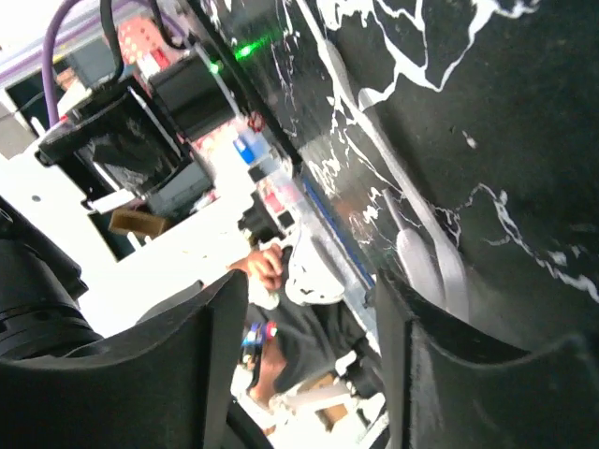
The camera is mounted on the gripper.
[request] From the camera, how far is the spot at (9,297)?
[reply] Approximately 6.9 in
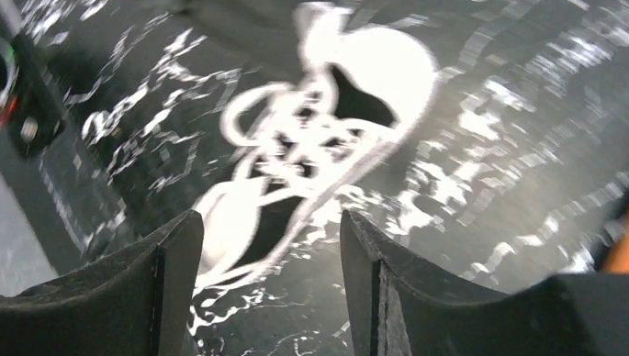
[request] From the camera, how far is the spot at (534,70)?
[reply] Approximately 11.4 in
